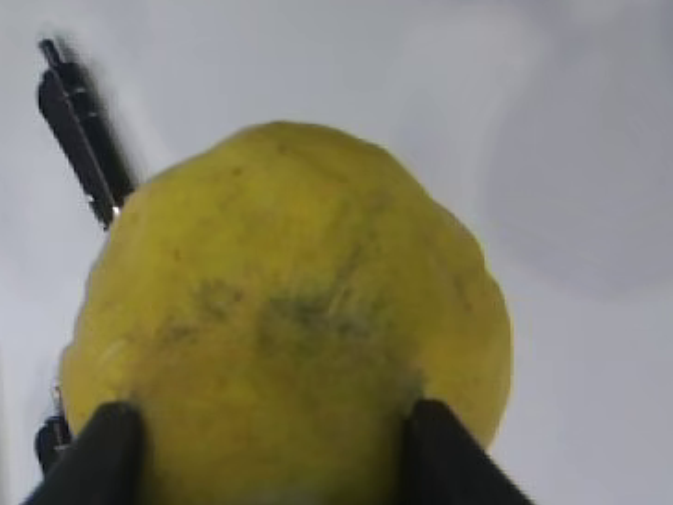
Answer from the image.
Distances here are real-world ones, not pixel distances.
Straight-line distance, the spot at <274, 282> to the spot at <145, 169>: 6.5 inches.
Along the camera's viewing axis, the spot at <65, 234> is 10.7 inches out.
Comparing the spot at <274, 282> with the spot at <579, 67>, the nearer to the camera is the spot at <274, 282>.
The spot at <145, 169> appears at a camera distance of 10.7 inches.
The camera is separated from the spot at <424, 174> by 10.5 inches.
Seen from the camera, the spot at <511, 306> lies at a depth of 10.5 inches.
